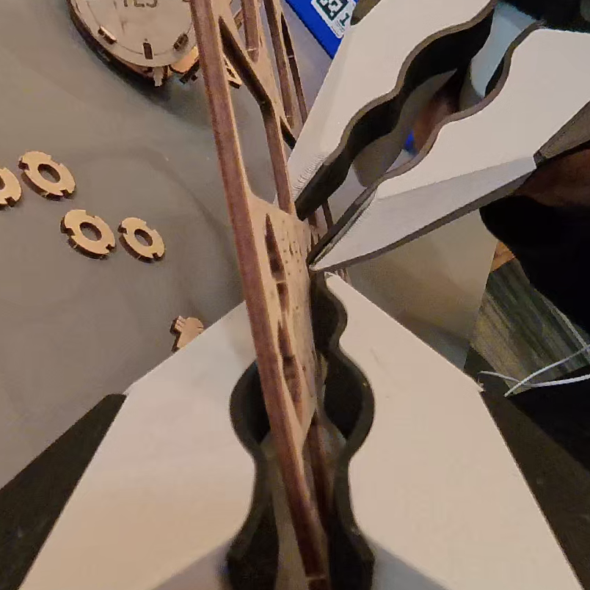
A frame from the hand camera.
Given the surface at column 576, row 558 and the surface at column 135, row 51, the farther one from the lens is the surface at column 135, row 51.
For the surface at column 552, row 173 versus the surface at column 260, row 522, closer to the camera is the surface at column 260, row 522.
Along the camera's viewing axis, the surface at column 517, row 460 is 80 mm out.
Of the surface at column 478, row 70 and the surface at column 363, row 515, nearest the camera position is the surface at column 363, row 515.
